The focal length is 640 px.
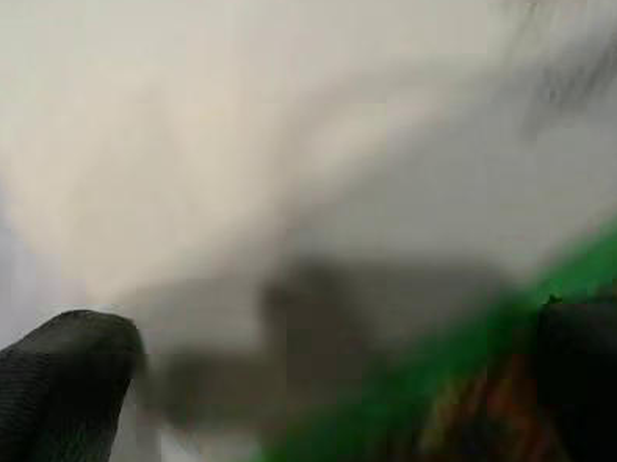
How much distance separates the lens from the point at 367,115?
0.11 m

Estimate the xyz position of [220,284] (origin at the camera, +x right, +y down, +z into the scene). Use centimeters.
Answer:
(-1.5, 0.9, 10.8)

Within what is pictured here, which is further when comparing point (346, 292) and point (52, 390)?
point (346, 292)

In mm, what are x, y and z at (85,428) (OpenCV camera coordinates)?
(-28, 25, 76)

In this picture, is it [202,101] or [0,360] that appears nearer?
[0,360]

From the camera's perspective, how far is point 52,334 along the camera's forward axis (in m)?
0.08

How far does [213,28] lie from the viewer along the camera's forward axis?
0.10 m

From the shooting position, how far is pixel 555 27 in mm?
104

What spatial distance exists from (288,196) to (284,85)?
1.8cm

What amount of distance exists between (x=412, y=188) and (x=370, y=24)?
0.03 meters

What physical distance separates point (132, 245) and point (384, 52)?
0.05 metres

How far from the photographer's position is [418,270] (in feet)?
0.33

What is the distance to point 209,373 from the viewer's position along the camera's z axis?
10.8cm

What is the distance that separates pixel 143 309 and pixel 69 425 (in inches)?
1.47

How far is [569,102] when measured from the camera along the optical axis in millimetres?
101

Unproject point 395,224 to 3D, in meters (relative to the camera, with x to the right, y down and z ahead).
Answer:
(0.014, -0.001, 0.102)

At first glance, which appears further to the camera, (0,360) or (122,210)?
(122,210)

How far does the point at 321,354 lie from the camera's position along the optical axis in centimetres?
10.6

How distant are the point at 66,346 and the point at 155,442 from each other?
0.118ft

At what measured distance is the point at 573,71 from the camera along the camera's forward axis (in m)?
0.10
